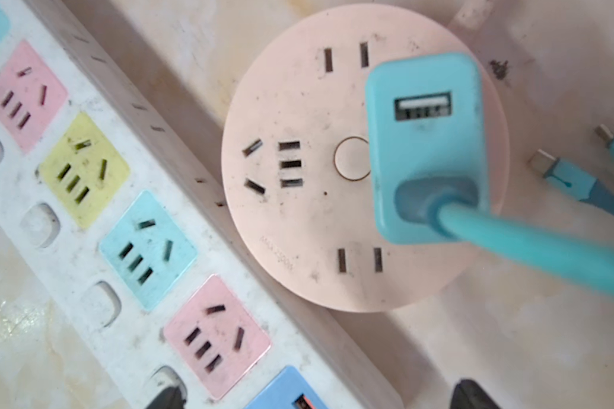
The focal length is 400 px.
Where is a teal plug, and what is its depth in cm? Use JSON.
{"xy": [427, 148], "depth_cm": 8.9}
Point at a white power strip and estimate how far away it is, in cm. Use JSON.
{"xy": [73, 184], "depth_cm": 16.5}
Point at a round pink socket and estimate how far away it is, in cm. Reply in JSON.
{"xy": [307, 208], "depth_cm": 14.2}
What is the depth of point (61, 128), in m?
0.166
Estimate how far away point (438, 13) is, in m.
0.158
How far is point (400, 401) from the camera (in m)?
0.156
